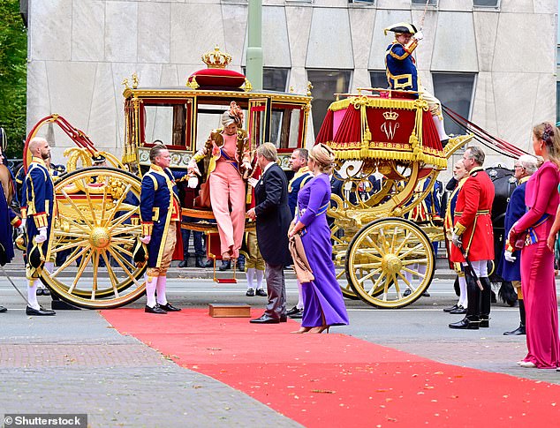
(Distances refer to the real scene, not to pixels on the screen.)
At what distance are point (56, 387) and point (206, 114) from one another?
26.9 ft

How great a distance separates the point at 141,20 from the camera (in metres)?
28.2

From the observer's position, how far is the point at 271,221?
45.1ft

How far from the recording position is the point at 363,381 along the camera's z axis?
8.88 metres

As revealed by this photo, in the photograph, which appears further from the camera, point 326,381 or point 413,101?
point 413,101

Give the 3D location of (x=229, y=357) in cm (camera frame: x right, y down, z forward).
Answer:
(-46, 129, 1030)

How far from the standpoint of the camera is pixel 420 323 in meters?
14.1

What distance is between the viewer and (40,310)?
14.4 metres

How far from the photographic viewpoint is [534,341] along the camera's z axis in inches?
394

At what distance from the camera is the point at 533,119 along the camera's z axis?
30.1 metres

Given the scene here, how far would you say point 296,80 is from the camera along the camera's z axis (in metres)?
28.9

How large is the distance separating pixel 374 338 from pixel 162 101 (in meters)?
5.18

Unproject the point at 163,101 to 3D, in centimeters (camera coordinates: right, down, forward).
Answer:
(-158, -153, 1565)

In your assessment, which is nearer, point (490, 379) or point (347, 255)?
point (490, 379)

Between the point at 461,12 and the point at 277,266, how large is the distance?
17544 millimetres

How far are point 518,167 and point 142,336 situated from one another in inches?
198

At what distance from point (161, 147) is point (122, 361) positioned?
5442 mm

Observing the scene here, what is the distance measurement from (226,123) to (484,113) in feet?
53.7

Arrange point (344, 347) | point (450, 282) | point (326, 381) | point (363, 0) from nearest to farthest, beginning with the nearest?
point (326, 381)
point (344, 347)
point (450, 282)
point (363, 0)

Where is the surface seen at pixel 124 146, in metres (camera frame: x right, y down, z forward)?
(-2.20, -0.96, 16.27)

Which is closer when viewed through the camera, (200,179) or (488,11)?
(200,179)

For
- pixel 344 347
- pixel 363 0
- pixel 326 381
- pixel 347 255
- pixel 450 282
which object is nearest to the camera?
pixel 326 381

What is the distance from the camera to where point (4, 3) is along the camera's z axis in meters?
37.9
